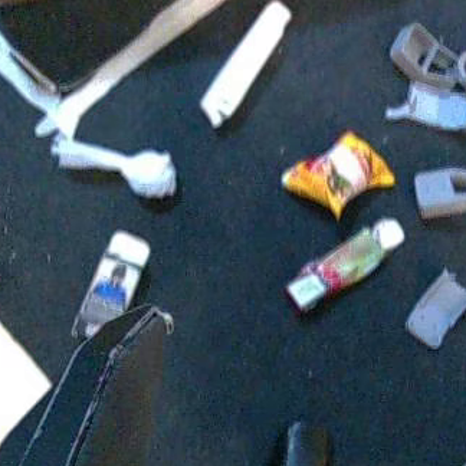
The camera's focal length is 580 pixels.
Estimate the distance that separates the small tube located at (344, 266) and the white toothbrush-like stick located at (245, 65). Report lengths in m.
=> ~0.27 m
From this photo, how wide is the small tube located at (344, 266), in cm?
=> ~5 cm
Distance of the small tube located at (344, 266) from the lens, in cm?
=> ~68 cm
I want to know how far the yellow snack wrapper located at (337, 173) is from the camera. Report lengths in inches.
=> ~26 in
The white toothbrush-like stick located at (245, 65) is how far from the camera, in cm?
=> ~69 cm
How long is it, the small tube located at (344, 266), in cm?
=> ~16 cm
